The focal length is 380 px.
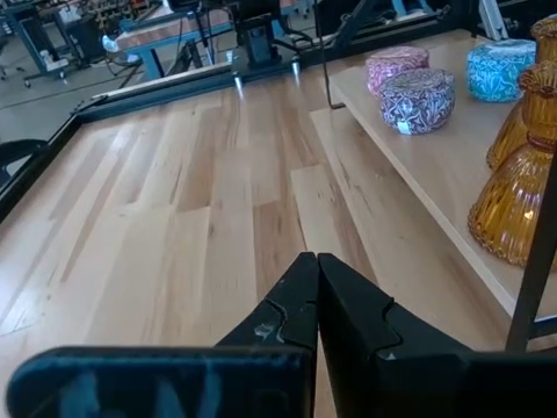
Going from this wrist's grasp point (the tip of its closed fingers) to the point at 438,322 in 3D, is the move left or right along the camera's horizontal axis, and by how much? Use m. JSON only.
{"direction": "right", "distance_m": 0.090}

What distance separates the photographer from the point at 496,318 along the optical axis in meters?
0.228

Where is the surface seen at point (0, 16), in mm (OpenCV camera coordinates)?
(-3441, -2378, 4667)

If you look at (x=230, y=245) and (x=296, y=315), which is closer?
(x=296, y=315)

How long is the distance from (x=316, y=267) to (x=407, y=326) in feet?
0.107

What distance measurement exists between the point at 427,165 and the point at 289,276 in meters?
0.238

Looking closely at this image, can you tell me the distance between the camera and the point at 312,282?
0.279ft

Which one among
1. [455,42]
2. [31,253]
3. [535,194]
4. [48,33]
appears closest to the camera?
[535,194]

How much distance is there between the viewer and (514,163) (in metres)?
0.198

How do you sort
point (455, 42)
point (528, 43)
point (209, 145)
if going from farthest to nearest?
point (455, 42), point (209, 145), point (528, 43)

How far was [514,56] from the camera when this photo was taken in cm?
31.9

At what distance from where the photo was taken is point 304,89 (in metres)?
0.603

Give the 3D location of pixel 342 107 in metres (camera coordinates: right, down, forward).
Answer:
(0.089, -0.140, 0.520)

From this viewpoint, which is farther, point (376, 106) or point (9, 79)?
point (9, 79)

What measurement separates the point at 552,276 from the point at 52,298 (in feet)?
1.223

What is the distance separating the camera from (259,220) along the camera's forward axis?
0.358 metres

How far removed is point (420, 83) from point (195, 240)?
24.4cm

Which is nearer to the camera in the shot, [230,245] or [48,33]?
[230,245]

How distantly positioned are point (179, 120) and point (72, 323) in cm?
39.8

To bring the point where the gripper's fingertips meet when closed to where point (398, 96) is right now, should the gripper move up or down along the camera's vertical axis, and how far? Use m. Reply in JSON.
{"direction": "up", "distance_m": 0.114}

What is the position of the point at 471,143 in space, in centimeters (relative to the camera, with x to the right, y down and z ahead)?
(15.5, -5.3, 29.9)

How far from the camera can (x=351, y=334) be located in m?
0.070

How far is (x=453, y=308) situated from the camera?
240 millimetres

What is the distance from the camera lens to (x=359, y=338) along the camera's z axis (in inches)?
2.58

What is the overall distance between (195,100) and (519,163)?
59.2 cm

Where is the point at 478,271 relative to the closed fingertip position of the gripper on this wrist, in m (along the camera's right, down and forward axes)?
(0.102, 0.015, 0.100)

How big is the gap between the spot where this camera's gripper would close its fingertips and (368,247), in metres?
0.198
